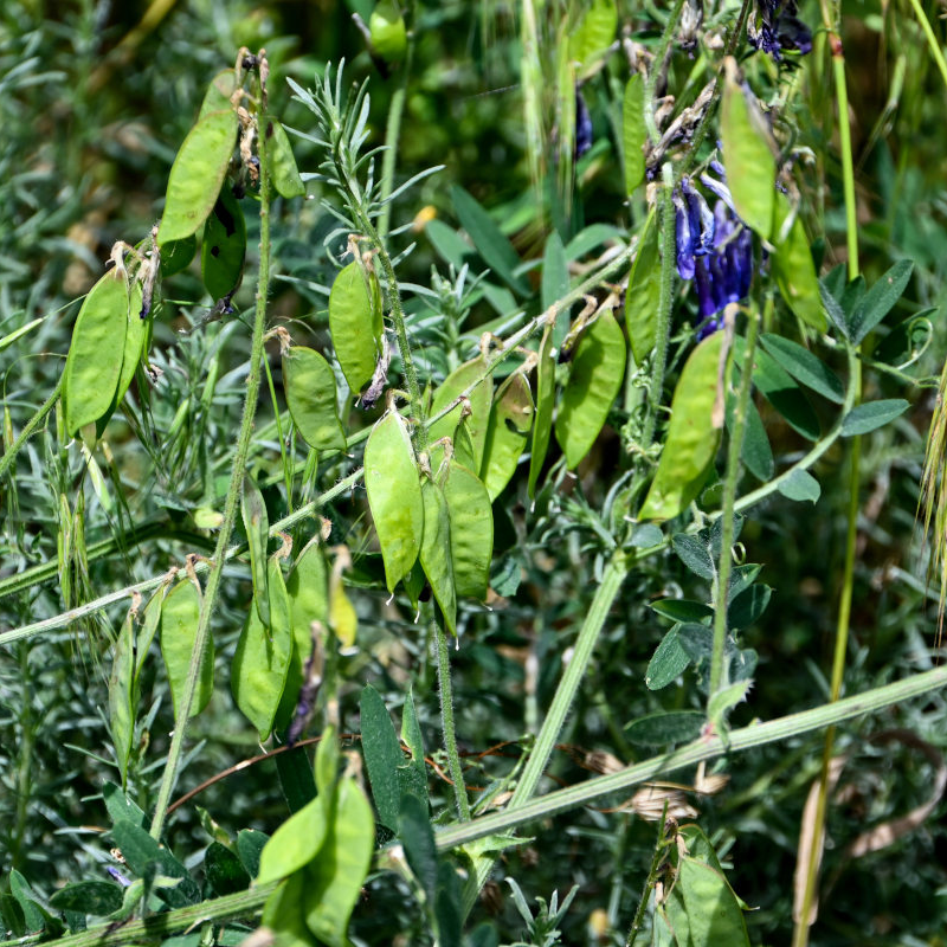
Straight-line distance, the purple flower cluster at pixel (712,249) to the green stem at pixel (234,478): 11 cm.
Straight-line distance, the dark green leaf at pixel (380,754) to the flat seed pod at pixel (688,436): 7 cm.
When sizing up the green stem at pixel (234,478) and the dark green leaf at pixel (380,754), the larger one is the green stem.
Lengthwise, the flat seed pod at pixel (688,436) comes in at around 3 cm.
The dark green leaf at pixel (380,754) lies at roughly 32 cm from the camera.
